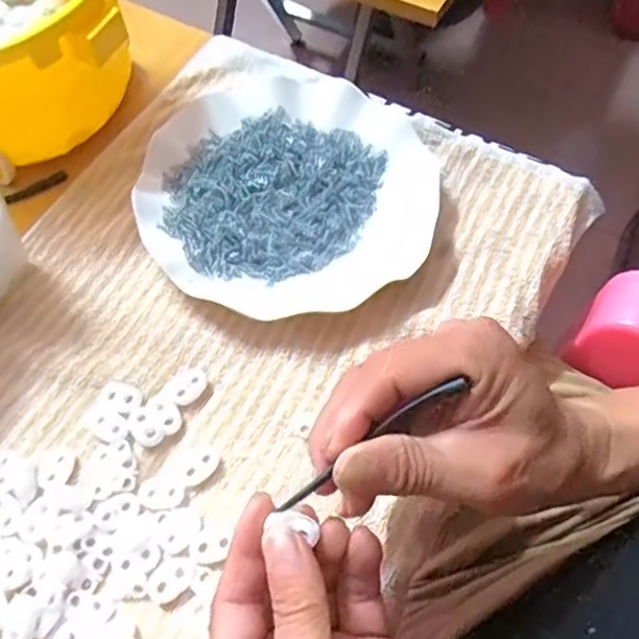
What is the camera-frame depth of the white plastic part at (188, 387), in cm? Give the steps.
Edges: (171, 401), (202, 370)
True size across the line of sight ≈ 2.4 cm
Apparent size = sqrt((202 - 171)^2 + (401 - 370)^2) = 44 px
Focal length ≈ 630 px
Depth = focal length * true size / apparent size = 630 * 2.4 / 44 = 34.4 cm
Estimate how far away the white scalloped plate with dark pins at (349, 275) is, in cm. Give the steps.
Edges: (132, 198), (439, 198)
True size across the line of sight ≈ 19.4 cm
Apparent size = 439 - 132 = 307 px
Depth = focal length * true size / apparent size = 630 * 19.4 / 307 = 39.8 cm
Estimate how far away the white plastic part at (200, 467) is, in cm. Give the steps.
Edges: (196, 449), (196, 487)
True size across the line of sight ≈ 2.0 cm
Apparent size = 487 - 449 = 38 px
Depth = focal length * true size / apparent size = 630 * 2.0 / 38 = 33.2 cm
